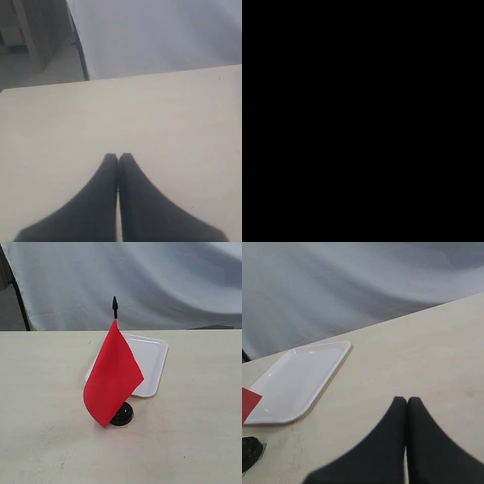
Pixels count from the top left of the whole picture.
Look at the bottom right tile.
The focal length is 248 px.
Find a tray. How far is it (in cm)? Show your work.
Location: (298, 381)
Edge pixels: (253, 424), (336, 341)
Apparent size = √((336 − 253)² + (424 − 341)²) = 117 px
Physical size ≈ 27.5 cm
Depth = focal length × physical size ÷ apparent size = 248 × 27.5 ÷ 117 = 58.3 cm
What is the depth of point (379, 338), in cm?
63.1
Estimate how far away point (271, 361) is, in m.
0.69
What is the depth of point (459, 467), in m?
0.06
